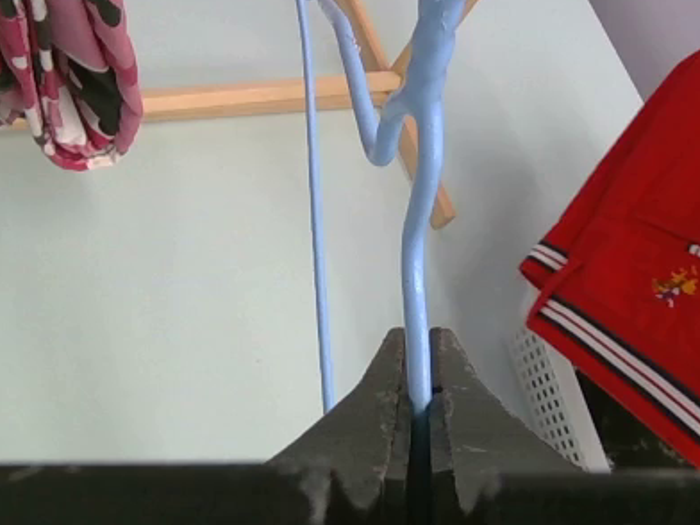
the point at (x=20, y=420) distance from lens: 44 cm.
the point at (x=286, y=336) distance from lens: 53 cm.
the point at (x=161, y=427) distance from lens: 47 cm.
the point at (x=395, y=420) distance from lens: 9 cm.
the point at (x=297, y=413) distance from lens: 51 cm.
